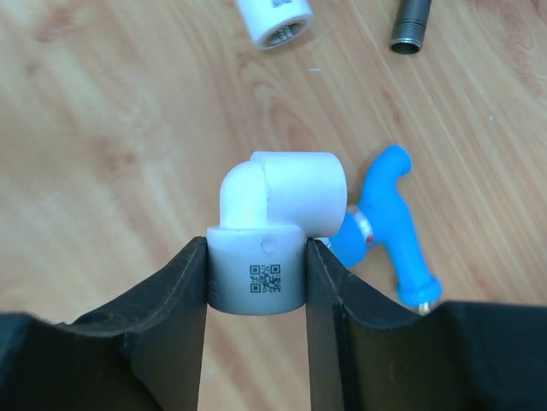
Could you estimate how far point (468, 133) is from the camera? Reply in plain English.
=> That's 25.3 centimeters.
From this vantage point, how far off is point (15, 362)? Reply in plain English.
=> Its depth is about 3.5 centimeters.
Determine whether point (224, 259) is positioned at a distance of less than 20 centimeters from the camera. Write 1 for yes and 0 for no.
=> 1
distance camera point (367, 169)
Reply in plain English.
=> Estimated at 24.4 centimeters.
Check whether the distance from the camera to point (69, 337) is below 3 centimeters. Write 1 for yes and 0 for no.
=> 0
